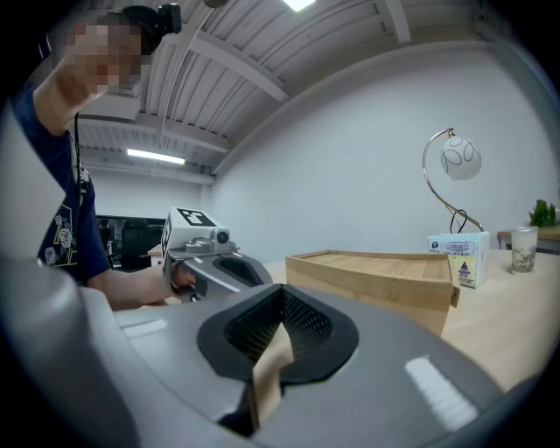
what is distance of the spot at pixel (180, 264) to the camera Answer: roughly 126 mm
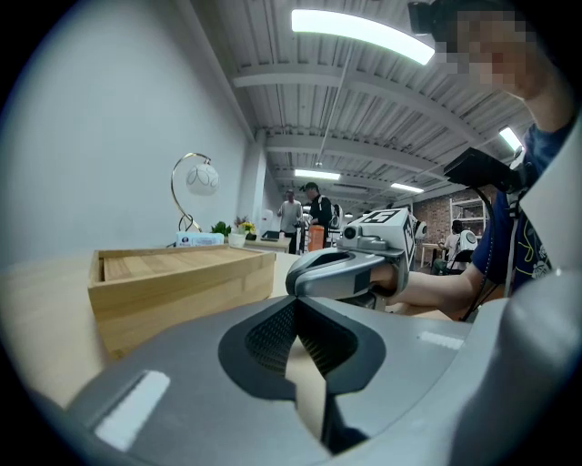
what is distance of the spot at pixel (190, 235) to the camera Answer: roughly 321 mm
